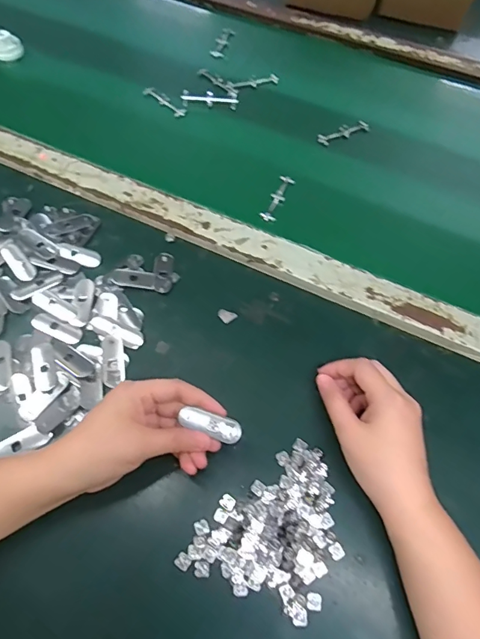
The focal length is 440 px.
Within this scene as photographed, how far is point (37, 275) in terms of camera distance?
0.441m

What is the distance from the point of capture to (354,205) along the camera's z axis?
1.924 feet

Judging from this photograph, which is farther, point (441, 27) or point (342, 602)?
point (441, 27)

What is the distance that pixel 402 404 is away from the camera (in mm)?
325

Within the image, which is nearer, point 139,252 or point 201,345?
point 201,345

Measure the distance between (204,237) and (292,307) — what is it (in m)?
0.124

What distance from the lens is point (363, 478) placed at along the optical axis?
0.327 meters

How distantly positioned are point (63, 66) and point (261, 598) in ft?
2.284

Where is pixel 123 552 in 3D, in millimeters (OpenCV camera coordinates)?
(-88, 176, 330)

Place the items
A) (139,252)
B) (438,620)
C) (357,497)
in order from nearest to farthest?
1. (438,620)
2. (357,497)
3. (139,252)

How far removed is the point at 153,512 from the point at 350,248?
423mm

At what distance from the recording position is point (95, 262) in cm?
45.5

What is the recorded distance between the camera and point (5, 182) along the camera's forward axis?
50.7 cm

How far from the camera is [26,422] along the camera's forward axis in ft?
1.208

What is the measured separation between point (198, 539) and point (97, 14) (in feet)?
2.514

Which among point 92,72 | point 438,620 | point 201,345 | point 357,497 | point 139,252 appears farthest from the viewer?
point 92,72

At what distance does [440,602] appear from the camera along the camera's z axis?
296 mm

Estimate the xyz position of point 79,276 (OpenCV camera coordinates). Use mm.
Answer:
(-163, -43, 445)

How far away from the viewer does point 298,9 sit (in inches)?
27.62

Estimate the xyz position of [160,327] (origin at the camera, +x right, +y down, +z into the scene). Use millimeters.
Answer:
(-77, 7, 422)

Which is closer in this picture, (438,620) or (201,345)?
(438,620)

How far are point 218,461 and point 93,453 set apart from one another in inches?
4.10

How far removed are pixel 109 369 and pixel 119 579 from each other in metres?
0.166
